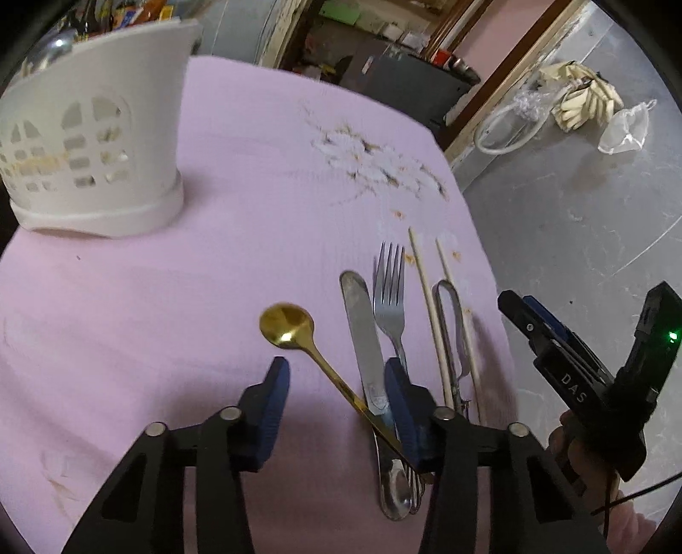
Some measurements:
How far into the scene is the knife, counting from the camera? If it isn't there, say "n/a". Approximately 16.0 cm
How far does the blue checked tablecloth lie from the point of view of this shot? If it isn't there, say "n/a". n/a
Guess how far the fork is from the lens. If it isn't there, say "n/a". Approximately 18.4 cm
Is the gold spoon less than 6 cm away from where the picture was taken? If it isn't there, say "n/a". No
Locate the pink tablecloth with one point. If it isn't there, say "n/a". (171,298)
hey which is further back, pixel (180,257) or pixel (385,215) Pixel (385,215)
